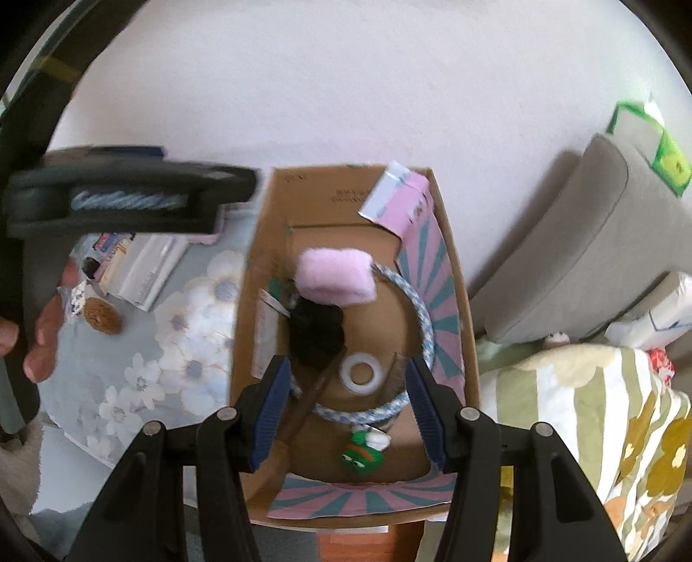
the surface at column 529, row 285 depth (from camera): 13 inches
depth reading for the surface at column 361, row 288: 10 inches
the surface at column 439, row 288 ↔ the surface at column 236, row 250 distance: 10 inches
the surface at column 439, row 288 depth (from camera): 8 inches
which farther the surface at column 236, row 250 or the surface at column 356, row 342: the surface at column 236, row 250
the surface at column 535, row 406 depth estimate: 12 inches
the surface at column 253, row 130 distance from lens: 10 inches
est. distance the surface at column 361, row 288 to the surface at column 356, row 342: 2 inches
